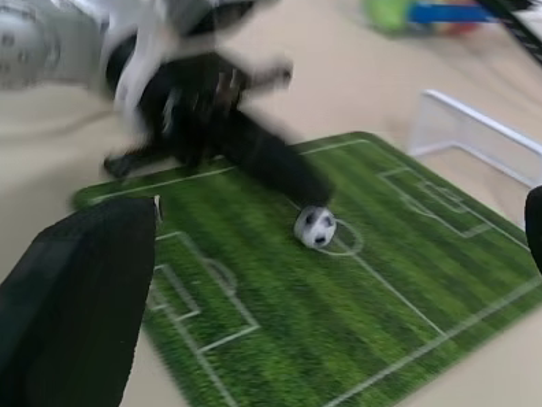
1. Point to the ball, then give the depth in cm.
(314, 226), 28.4 cm
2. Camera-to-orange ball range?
no orange ball in view
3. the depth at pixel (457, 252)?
30.1 cm
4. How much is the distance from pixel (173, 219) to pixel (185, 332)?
8.0 cm
